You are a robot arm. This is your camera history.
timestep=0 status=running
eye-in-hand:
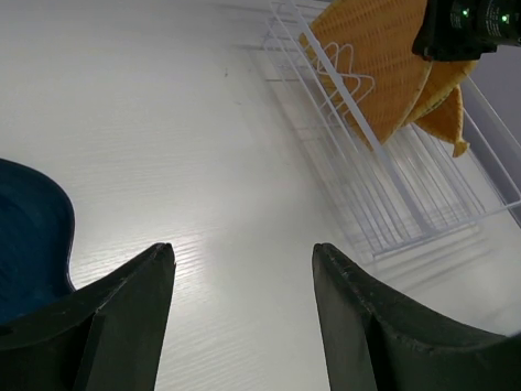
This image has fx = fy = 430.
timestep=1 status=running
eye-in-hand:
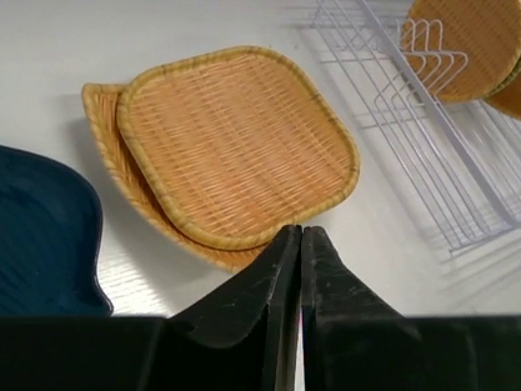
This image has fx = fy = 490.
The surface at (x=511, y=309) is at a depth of 54.2 cm.
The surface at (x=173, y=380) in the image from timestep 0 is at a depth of 36.4 cm.
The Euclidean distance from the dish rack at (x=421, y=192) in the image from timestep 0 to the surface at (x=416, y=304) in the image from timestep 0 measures 62.1 cm.
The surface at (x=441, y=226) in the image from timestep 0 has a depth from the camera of 65.0 cm.
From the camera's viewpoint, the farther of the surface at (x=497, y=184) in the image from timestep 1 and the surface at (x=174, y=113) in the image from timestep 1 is the surface at (x=497, y=184) in the image from timestep 1.
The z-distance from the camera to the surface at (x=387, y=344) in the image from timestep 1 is 3.2 cm.
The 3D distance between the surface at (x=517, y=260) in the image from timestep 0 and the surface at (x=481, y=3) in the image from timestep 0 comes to 47.0 cm.
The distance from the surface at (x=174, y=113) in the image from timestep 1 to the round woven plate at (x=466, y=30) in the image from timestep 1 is 40.6 cm.
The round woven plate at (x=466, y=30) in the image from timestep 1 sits 60.5 cm from the camera.
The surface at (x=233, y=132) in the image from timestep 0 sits 55.0 cm from the camera.
